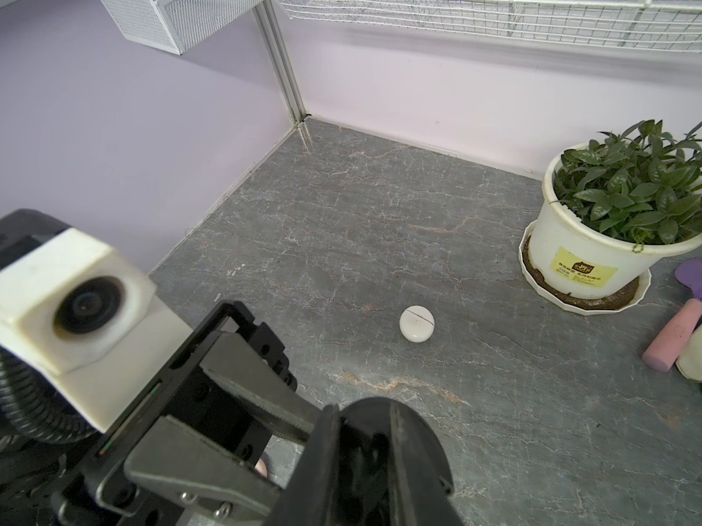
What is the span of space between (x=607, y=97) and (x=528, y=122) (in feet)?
0.36

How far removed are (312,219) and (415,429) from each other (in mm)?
533

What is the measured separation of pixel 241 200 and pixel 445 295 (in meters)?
0.48

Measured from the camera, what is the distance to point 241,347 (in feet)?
0.46

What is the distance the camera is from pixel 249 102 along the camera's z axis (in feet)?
2.28

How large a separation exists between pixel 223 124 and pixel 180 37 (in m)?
0.27

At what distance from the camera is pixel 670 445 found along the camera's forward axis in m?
0.32

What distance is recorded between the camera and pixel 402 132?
0.68m

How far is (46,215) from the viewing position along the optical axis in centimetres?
9.9

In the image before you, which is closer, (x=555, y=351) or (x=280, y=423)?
(x=280, y=423)

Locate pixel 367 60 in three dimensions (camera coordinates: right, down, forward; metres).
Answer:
(0.035, -0.395, 0.606)

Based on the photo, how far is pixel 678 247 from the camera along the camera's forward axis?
0.28m

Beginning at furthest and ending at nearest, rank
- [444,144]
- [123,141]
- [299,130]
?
[299,130] → [444,144] → [123,141]

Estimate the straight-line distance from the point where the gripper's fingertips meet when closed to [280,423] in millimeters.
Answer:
52

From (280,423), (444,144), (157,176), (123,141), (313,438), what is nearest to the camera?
(313,438)

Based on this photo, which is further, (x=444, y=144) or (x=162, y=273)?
(x=444, y=144)

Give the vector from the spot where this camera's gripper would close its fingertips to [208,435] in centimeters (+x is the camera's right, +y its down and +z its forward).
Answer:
(-7.0, 2.6, 4.4)

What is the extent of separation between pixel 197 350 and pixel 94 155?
542 mm

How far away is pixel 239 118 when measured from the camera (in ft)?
2.25

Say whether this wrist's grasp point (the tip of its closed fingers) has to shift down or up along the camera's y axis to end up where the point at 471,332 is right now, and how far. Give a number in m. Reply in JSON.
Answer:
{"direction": "down", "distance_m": 0.044}

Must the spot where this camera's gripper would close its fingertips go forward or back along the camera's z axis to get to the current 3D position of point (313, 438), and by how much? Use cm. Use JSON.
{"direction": "back", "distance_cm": 1.8}

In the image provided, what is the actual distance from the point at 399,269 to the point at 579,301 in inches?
10.14

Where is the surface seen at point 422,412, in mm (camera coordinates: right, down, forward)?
(93, 179, 382)

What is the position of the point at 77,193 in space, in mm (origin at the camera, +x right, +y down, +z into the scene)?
(-450, -107, 496)

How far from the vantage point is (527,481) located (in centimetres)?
32.9

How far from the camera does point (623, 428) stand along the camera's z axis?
335 millimetres
